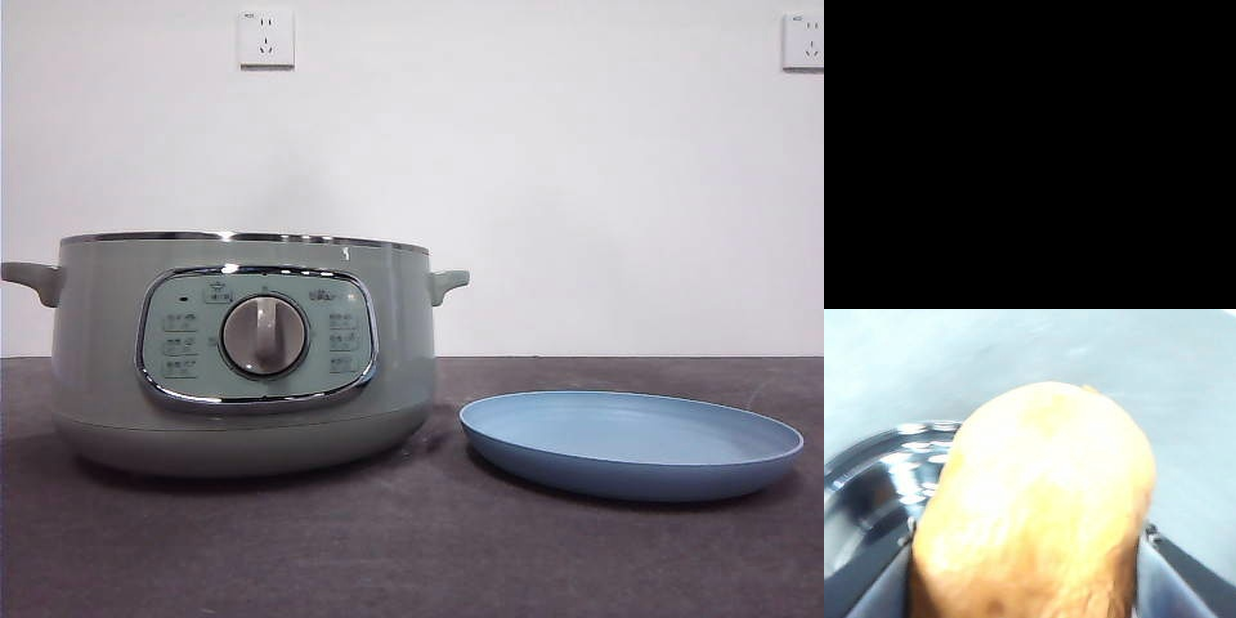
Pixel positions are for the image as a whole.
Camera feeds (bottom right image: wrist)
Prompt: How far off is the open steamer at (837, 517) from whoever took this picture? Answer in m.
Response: 0.427 metres

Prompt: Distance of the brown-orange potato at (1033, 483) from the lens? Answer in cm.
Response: 12.5 centimetres

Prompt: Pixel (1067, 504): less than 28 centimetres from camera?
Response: yes

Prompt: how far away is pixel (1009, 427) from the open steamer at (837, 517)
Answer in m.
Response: 0.333 metres

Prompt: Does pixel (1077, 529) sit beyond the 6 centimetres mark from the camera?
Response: yes

